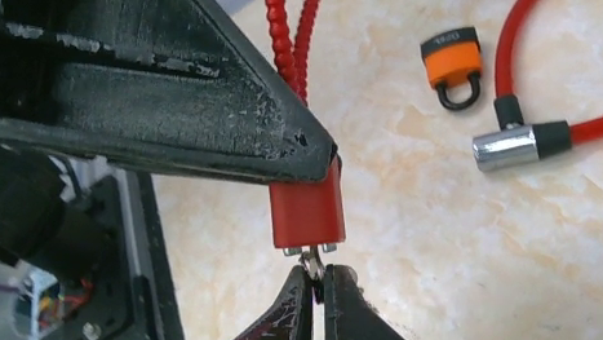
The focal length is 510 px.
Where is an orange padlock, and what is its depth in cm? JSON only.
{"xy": [451, 62], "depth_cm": 39.2}
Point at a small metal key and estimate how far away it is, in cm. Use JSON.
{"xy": [313, 264], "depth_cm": 13.6}
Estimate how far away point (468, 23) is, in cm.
43.5
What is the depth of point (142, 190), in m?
0.526
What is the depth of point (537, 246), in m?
0.310
